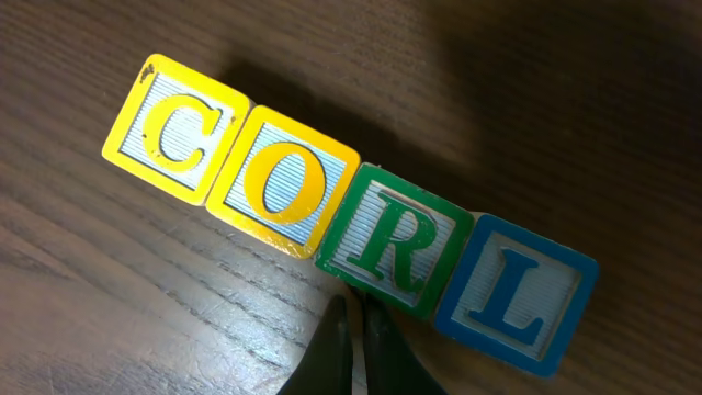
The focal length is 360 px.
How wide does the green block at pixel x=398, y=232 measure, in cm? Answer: The true width of the green block at pixel x=398, y=232 is 3.0 cm.
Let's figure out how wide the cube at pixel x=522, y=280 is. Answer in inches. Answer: Edge to edge, the cube at pixel x=522, y=280 spans 1.2 in.
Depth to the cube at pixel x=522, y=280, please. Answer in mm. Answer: The camera sees the cube at pixel x=522, y=280 at a depth of 81 mm.
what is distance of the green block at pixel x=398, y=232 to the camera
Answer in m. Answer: The green block at pixel x=398, y=232 lies at roughly 0.082 m from the camera.
